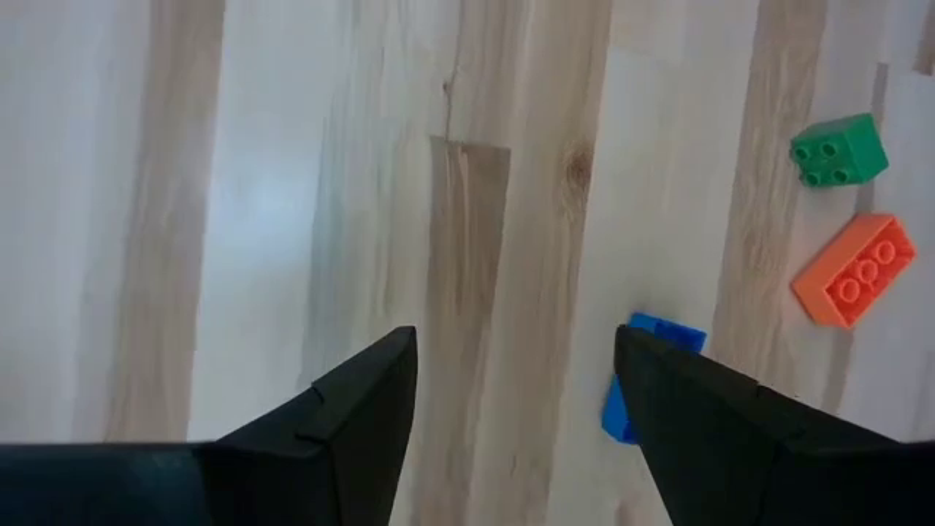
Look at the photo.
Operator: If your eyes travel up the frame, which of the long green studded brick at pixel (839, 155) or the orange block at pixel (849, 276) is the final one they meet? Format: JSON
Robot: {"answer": "the long green studded brick"}
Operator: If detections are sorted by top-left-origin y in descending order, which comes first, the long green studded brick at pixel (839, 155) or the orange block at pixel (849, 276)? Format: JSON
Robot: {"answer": "the orange block"}
